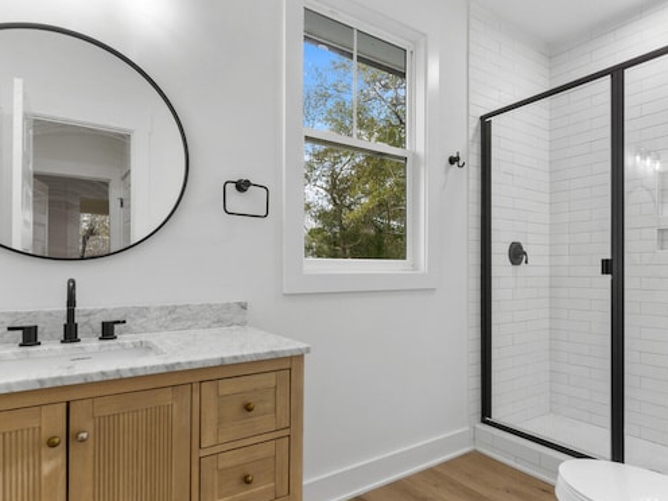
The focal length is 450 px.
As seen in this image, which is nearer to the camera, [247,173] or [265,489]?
[265,489]

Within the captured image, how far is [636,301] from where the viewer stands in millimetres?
2101

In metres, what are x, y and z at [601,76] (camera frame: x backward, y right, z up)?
(-2.14, 1.31, 0.85)

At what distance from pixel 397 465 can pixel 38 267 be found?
1.84m

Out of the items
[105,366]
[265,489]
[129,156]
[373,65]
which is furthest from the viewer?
[373,65]

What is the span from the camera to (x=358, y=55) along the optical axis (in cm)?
236

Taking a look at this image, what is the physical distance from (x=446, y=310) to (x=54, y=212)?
1.92 metres

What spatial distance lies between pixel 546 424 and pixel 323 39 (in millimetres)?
2444

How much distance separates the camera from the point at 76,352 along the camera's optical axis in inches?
55.9

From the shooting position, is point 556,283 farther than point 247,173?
Yes

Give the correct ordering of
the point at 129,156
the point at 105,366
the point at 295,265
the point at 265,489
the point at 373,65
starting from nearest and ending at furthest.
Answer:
the point at 105,366, the point at 265,489, the point at 129,156, the point at 295,265, the point at 373,65

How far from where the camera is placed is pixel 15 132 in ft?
4.87

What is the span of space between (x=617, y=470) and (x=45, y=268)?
202 cm

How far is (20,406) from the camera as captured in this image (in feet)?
3.42

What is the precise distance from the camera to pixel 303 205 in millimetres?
2029

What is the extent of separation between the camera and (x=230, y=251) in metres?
1.85

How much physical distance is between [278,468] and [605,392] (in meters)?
1.82

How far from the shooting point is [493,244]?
8.79 ft

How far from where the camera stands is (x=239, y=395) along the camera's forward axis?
1306 mm

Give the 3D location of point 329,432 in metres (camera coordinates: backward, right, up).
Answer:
(-2.07, -0.02, -0.85)

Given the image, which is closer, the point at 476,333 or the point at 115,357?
the point at 115,357

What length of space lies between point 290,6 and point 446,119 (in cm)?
105

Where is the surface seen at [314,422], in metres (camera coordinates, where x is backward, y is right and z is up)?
(-2.03, -0.09, -0.79)
